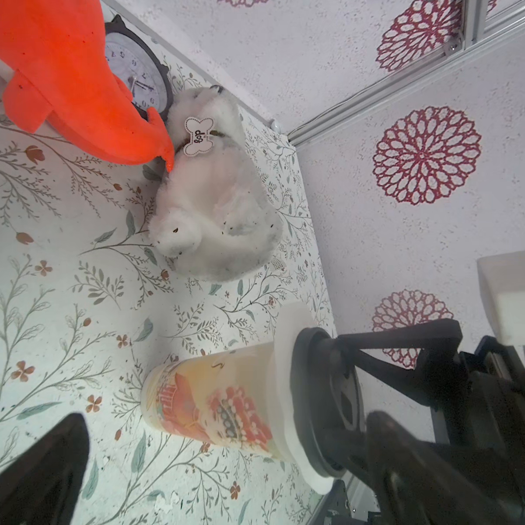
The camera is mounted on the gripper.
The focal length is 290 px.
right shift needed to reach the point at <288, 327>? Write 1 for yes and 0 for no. 1
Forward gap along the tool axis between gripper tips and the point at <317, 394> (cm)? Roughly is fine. 7 centimetres
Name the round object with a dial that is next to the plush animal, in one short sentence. A clock with a dark rim is next to the plush animal.
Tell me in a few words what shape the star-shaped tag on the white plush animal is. Not a star; it's bone-shaped.
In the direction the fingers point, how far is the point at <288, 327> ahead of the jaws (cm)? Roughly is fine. 10 centimetres
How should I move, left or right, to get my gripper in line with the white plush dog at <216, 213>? left
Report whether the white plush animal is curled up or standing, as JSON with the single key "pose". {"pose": "curled up"}
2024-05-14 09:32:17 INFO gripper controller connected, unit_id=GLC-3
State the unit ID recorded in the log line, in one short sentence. The unit ID in the log line is GLC-3.
